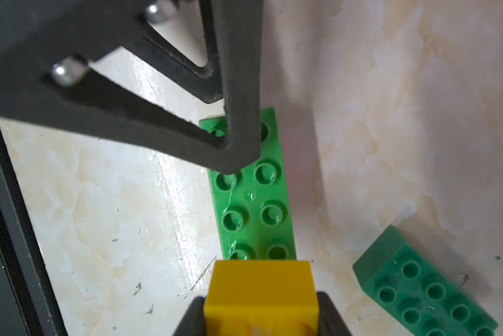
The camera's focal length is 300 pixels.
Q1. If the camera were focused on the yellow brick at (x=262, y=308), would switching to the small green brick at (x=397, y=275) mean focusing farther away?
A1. Yes.

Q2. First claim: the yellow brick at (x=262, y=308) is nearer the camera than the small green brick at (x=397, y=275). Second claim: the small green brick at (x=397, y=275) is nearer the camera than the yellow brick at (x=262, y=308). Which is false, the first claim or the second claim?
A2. The second claim.

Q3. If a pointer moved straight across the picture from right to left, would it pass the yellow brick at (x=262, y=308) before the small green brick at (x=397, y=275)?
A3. No.

